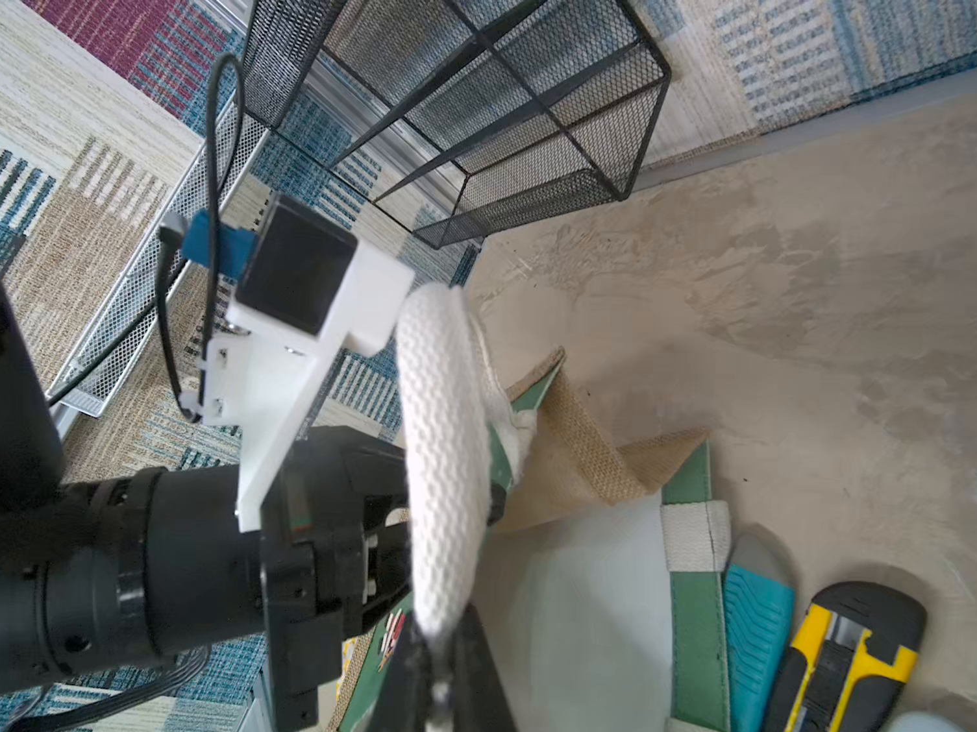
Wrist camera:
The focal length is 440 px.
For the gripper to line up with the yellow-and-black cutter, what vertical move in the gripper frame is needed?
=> Should be 111 millimeters down.
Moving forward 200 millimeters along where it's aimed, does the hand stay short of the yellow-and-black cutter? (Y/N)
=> N.
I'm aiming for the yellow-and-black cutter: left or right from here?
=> Should be right.
